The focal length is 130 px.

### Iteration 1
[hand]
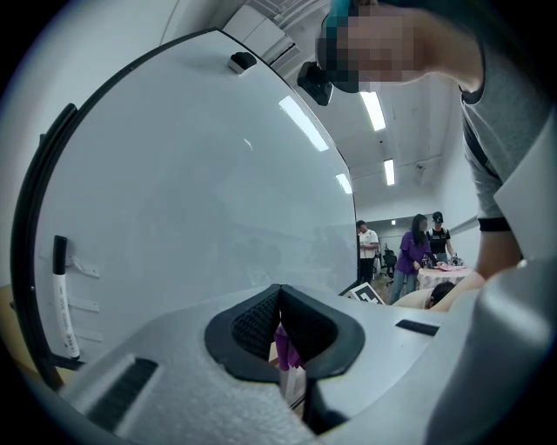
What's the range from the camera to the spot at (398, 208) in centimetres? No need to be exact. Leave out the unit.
343
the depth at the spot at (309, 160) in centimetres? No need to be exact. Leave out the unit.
44
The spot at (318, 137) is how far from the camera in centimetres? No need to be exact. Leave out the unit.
55
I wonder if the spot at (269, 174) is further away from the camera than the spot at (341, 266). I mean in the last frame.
no
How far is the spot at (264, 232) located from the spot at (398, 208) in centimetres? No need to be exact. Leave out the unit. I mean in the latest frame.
514

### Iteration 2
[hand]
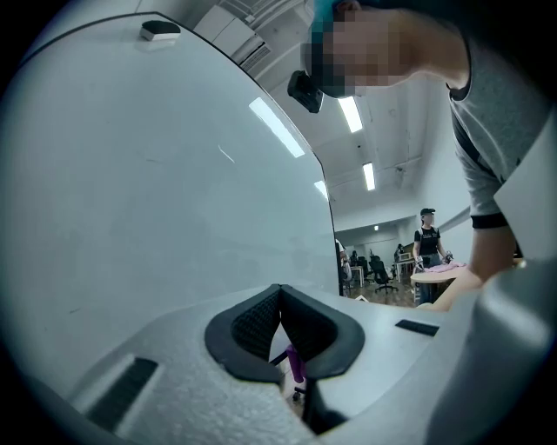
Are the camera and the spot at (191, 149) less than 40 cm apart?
yes
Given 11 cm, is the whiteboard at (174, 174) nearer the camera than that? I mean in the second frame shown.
no

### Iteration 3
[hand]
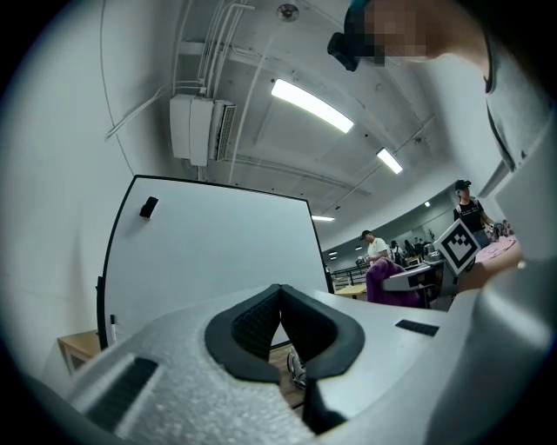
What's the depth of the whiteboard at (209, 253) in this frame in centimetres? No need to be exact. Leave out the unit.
55
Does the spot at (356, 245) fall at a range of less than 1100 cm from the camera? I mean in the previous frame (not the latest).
yes
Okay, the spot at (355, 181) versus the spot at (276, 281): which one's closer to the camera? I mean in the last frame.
spot at (276, 281)
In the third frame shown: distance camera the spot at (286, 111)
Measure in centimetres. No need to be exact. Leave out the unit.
173
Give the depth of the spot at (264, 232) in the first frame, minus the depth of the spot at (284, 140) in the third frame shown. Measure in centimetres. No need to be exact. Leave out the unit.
-199
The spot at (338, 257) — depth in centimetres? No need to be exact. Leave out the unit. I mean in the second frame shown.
66
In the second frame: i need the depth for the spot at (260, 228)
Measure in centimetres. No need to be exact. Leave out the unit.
25
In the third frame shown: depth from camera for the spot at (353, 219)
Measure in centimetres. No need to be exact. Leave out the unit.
471
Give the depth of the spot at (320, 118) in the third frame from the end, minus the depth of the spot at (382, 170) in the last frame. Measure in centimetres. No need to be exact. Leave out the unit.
-97
